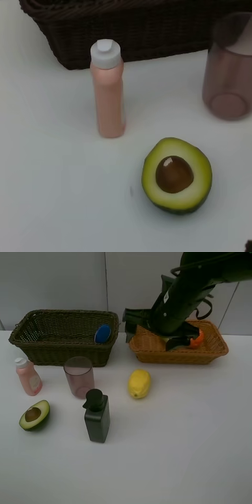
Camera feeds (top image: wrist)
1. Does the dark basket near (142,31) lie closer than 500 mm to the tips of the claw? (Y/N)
Y.
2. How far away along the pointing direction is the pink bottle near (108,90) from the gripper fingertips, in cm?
25.2 cm.
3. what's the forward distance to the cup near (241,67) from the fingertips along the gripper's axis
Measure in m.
0.262 m.
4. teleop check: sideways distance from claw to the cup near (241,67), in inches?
6.0 in right.
